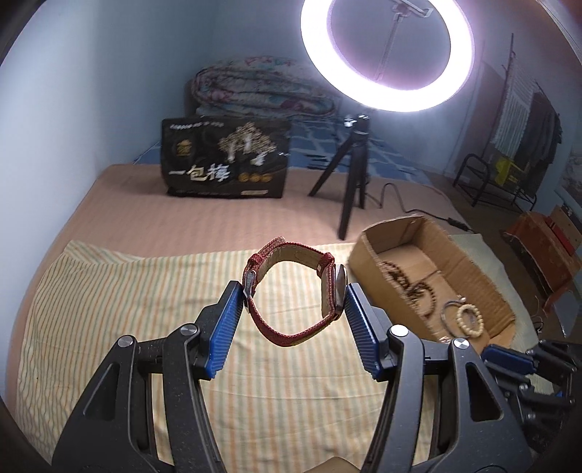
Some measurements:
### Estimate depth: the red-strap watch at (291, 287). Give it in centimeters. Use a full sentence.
Measured from the camera, the red-strap watch at (291, 287) is 27.8 centimeters away.

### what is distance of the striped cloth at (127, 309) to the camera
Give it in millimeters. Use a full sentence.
From the viewpoint of this photo, the striped cloth at (127, 309) is 205 millimeters away.

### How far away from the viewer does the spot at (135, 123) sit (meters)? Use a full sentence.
From the viewpoint of this photo, the spot at (135, 123) is 0.503 meters away.

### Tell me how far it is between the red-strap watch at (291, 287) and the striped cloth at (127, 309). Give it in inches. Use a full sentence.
The real-world distance between the red-strap watch at (291, 287) and the striped cloth at (127, 309) is approximately 8.3 inches.

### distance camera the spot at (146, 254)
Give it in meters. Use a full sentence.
Looking through the camera, the spot at (146, 254) is about 0.276 meters away.

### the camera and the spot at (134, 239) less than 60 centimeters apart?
Yes.

